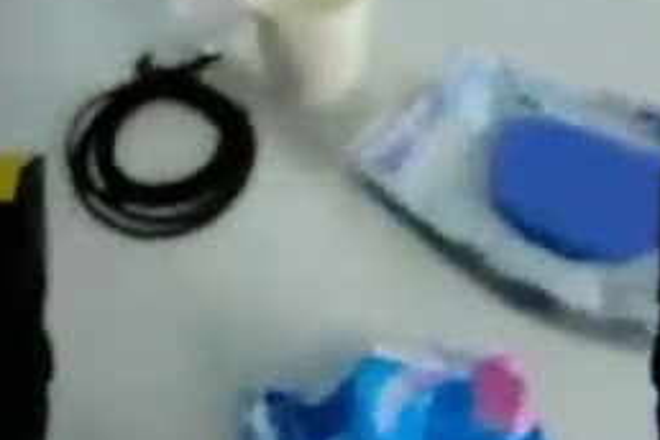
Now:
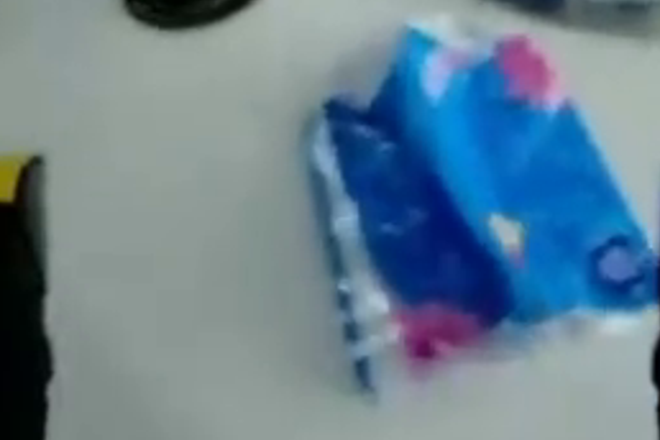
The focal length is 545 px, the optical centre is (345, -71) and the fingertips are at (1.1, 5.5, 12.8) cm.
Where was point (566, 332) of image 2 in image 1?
out of view
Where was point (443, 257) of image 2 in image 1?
out of view
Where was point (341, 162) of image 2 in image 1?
out of view
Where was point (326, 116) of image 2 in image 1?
[268, 409]
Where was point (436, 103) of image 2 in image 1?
[387, 433]
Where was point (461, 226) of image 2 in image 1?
out of view
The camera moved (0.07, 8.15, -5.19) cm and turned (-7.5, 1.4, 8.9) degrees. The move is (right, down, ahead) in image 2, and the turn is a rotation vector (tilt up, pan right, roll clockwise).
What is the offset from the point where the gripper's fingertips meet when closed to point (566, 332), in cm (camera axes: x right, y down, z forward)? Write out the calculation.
In image 1: out of view, so can't triangulate
Depth by eye ≈ 13.3 cm
Right of the camera ≈ 7.4 cm
Down from the camera ≈ 13.4 cm
Offset = (right, down, depth) - fingertips = (7.4, 13.4, 13.3) - (1.1, 5.5, 12.8) = (6.3, 7.9, 0.5) cm
Between the fingers? no
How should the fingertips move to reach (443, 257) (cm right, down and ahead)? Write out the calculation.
In image 1: out of view, so can't triangulate
Depth by eye ≈ 15.8 cm
Right of the camera ≈ 3.3 cm
Down from the camera ≈ 11.1 cm
Offset = (right, down, depth) - fingertips = (3.3, 11.1, 15.8) - (1.1, 5.5, 12.8) = (2.2, 5.6, 3.0) cm
Between the fingers? no
